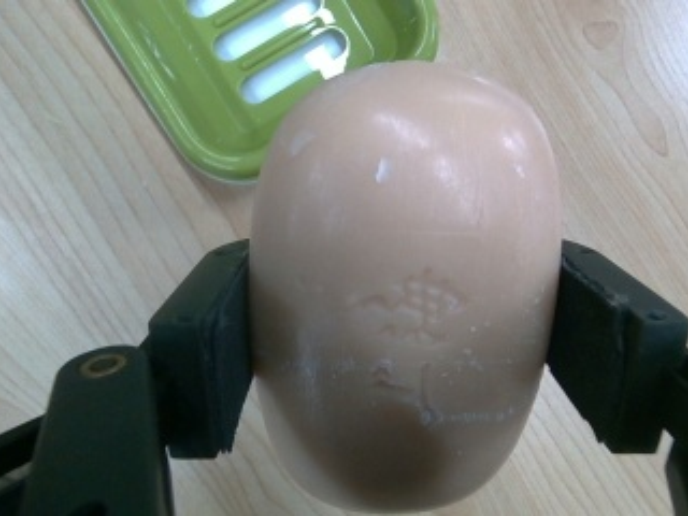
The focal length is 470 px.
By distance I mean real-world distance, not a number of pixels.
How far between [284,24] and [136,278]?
0.109 meters

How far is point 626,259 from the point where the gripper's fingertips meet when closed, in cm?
13.0

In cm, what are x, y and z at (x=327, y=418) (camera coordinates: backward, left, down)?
(-8.3, 0.3, 2.8)

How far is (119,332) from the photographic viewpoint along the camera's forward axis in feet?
0.598

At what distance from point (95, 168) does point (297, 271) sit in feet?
0.443

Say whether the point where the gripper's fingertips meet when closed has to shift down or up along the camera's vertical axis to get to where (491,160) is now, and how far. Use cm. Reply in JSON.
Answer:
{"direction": "up", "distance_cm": 2.2}

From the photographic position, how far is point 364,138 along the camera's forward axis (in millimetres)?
72

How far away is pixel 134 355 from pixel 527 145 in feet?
0.227

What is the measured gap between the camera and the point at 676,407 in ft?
0.220

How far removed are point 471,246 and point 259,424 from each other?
5.52 inches

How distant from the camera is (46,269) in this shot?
18.0 centimetres

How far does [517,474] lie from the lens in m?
0.194

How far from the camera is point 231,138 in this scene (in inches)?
6.47

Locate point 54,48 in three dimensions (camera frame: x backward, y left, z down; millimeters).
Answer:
(-174, 104, -76)

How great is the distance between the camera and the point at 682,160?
18.9 cm

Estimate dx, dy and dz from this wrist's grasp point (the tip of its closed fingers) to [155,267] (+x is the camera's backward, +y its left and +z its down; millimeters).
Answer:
(-69, 86, -3)

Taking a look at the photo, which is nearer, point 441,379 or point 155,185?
point 441,379

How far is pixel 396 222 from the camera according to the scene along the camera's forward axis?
7.2 cm

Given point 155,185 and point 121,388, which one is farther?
point 155,185

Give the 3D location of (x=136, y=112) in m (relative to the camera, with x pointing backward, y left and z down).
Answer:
(-0.177, 0.076, -0.054)

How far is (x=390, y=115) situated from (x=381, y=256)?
0.073ft

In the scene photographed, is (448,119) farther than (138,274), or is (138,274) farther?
(138,274)

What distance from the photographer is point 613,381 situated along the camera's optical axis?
0.071 meters

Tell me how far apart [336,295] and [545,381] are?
15.1cm

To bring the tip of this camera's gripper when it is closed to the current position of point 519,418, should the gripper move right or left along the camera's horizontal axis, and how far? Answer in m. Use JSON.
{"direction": "right", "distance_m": 0.017}
